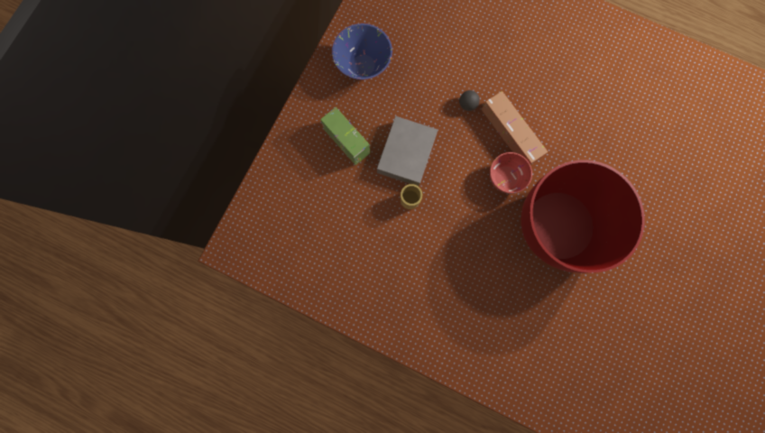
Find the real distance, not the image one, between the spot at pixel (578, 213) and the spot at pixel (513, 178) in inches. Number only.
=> 6.0
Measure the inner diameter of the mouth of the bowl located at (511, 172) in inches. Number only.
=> 3.2
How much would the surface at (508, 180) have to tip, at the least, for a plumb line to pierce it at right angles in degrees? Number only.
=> 0
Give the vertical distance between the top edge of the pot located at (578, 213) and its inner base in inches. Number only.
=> 5.1
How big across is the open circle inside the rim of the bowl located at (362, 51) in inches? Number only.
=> 4.6
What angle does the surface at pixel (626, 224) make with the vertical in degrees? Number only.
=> 6
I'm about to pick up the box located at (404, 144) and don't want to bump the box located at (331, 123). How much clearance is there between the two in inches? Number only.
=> 1.1
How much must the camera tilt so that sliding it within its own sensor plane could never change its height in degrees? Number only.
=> 9
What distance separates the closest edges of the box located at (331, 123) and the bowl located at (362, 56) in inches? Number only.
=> 2.7
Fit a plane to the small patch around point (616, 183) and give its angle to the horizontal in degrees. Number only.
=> 87
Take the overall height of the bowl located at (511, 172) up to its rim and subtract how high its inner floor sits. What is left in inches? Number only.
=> 1.5
